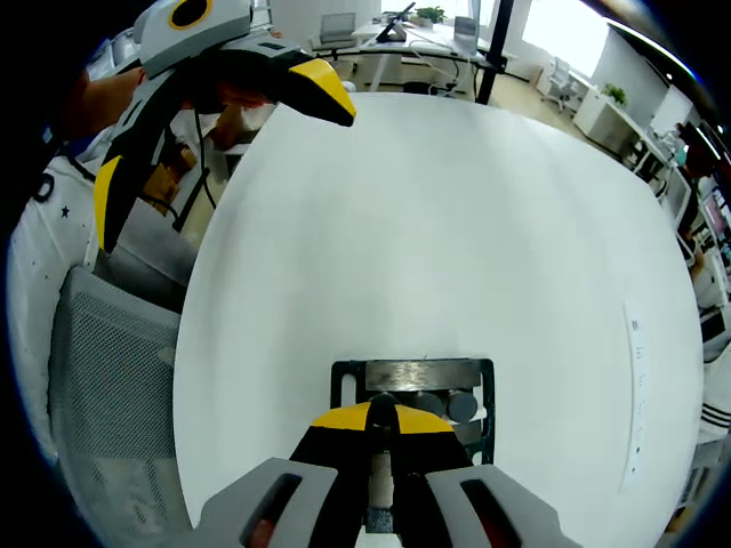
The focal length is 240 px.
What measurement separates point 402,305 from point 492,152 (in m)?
0.293

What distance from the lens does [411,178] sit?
27.5 centimetres

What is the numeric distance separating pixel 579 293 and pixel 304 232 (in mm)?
331

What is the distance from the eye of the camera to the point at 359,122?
1.076ft

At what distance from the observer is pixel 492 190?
272 mm

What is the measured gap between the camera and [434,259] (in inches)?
9.15

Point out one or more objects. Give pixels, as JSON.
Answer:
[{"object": "mesh chair", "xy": [109, 378]}]

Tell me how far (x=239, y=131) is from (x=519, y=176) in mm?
777

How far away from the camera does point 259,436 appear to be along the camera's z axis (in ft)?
0.555

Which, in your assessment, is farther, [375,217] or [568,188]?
[568,188]

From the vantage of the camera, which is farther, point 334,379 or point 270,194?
point 270,194

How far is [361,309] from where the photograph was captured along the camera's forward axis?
0.214 m

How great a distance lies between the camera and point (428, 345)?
0.202 m

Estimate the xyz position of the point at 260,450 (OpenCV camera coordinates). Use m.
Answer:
(-0.104, 0.145, 0.164)

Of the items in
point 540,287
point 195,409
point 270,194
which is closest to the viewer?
point 195,409

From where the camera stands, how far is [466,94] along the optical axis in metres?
1.723

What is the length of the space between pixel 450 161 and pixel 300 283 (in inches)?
9.93

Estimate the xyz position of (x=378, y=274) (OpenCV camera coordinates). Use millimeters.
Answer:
(2, -13, 227)
